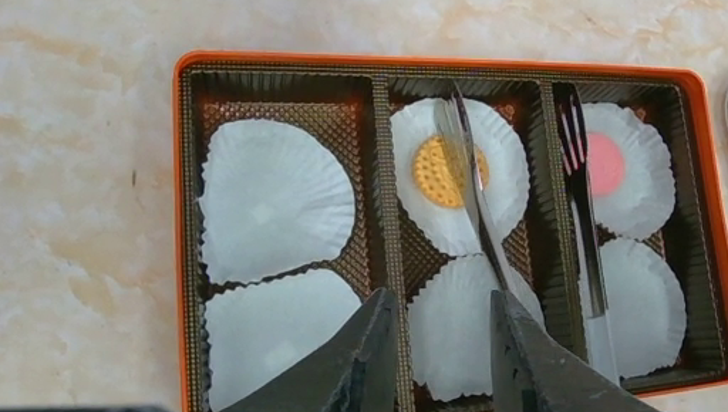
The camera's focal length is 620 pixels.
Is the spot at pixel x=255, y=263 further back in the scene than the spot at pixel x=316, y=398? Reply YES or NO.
YES
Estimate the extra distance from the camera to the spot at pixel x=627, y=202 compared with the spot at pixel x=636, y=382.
Estimated 5.8 centimetres.
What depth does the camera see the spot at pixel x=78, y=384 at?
The camera is 33.5 centimetres from the spot at pixel x=78, y=384.
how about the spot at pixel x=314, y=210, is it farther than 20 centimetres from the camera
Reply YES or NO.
YES
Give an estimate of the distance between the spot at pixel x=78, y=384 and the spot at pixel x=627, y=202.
Best guess: 35.0 centimetres.
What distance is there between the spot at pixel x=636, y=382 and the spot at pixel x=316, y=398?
They're about 32.5 centimetres apart.
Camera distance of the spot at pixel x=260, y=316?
I'd estimate 34.8 centimetres.
